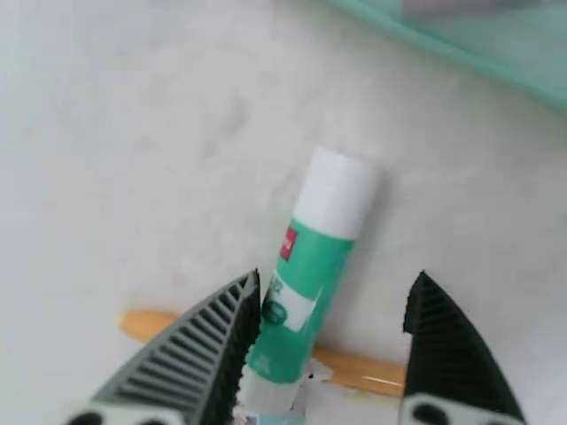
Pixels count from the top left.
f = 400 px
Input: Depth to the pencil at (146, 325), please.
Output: I'd say 15.6 centimeters.
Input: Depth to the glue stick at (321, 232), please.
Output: I'd say 12.5 centimeters.
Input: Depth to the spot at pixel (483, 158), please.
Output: I'd say 12.4 centimeters.
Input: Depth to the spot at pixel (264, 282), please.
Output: I'd say 14.9 centimeters.
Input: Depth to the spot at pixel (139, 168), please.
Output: I'd say 13.6 centimeters.
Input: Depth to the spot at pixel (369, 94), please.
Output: I'd say 12.0 centimeters.
